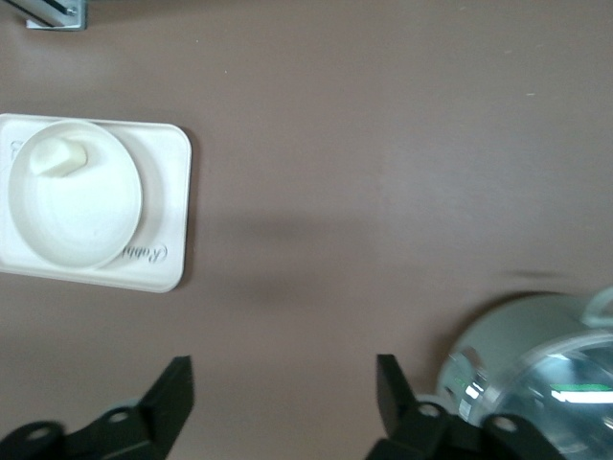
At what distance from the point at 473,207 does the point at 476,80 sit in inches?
5.81

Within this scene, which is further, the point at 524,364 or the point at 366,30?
the point at 366,30

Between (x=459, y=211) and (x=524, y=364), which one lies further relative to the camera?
(x=459, y=211)

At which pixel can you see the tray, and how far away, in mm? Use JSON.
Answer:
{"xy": [165, 201], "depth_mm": 490}

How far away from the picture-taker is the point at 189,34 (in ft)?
1.565

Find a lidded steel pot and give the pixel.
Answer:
(536, 369)

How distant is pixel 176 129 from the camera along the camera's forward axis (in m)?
0.480

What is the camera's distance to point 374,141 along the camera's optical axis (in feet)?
1.478

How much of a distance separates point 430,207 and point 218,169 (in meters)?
0.271

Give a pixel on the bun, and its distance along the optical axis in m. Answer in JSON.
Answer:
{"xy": [57, 159], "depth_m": 0.467}

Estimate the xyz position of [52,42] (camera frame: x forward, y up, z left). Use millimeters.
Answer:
(506, 260, 354)

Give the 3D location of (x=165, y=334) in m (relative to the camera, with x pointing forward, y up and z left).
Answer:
(0.505, -0.141, 0.197)

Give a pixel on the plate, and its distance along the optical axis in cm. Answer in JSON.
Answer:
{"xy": [80, 210], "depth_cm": 50.9}

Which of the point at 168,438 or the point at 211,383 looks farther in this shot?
the point at 211,383

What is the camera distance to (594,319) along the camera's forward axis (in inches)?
12.65

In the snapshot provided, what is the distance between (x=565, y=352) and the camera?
310 mm

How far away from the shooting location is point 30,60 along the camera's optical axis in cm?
51.3

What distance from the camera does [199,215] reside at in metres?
0.489

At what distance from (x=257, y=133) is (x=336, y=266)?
0.197 meters

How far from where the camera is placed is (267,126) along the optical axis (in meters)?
0.469

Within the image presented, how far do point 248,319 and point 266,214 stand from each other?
0.141m
